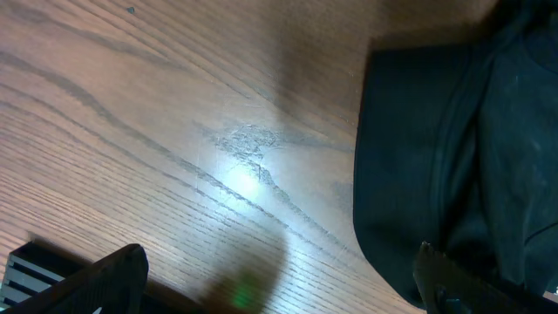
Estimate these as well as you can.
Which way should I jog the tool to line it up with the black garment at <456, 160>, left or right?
Hmm, right.
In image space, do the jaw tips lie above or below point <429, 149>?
In the 2D image, the jaw tips are below point <429, 149>.
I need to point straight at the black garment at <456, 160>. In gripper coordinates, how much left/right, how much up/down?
You'd move 5.3 in right and 1.0 in down.
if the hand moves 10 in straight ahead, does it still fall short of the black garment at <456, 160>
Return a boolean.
false
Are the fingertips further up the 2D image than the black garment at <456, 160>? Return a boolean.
False.
